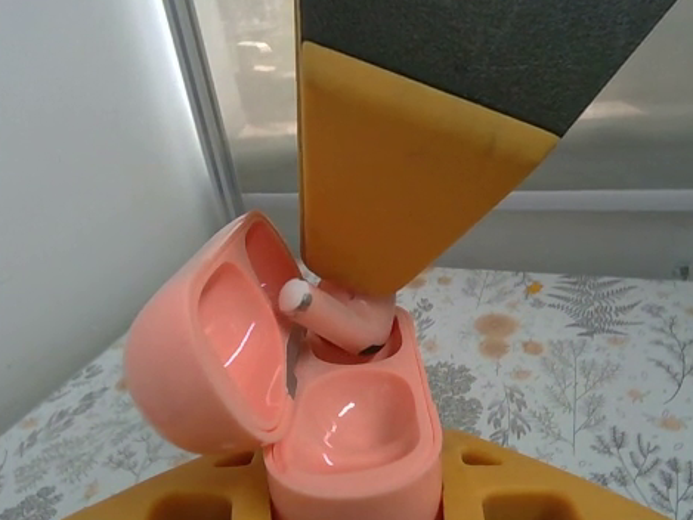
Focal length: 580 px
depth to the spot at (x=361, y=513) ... 6.2 centimeters.
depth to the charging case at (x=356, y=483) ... 6.3 centimeters.
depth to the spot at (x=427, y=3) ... 7.2 centimeters.
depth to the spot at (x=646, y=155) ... 71.9 centimeters.
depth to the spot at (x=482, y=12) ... 7.2 centimeters.
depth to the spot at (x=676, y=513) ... 40.1 centimeters.
